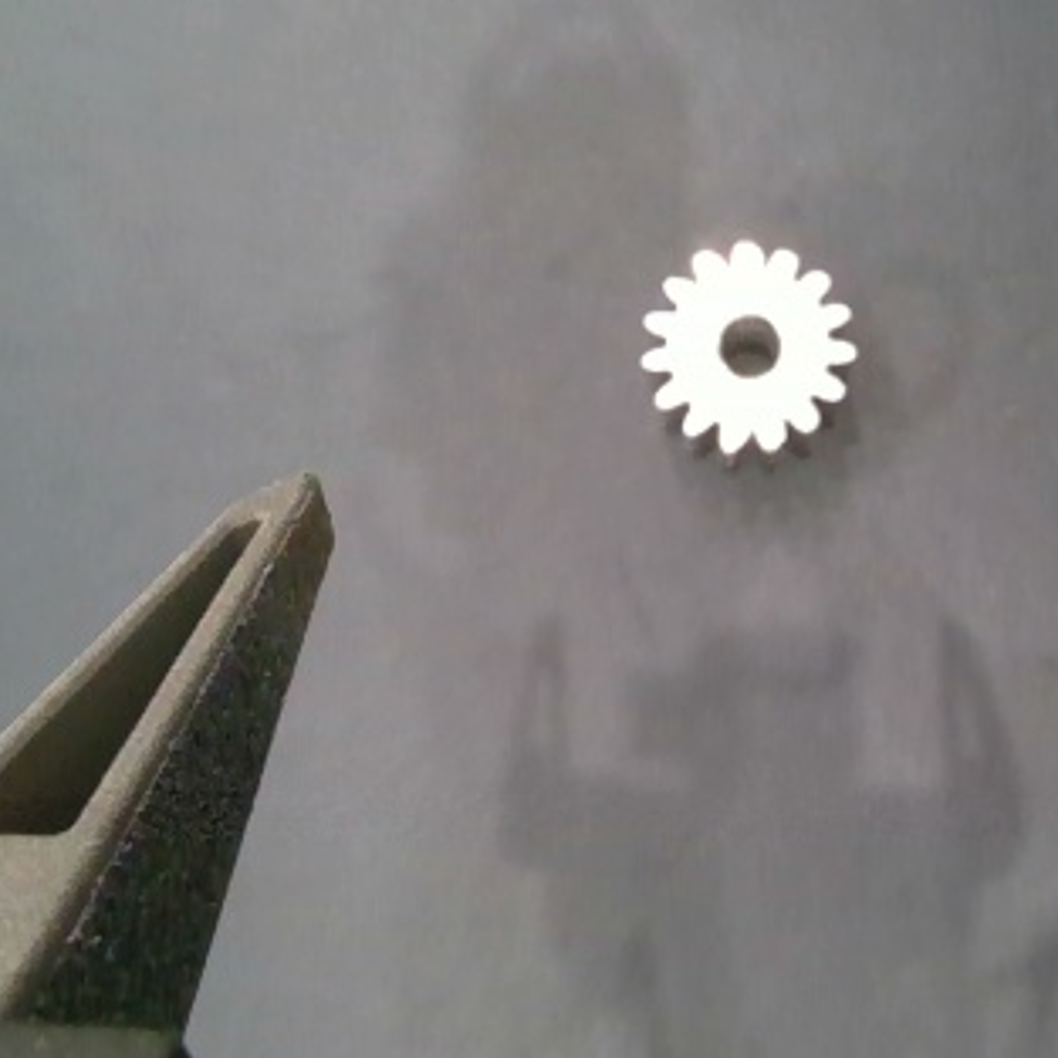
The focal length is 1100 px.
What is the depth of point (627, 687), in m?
0.294
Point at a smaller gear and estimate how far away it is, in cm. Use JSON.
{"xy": [745, 356], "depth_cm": 28.2}
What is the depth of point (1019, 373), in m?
0.291
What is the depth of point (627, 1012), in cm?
29.1
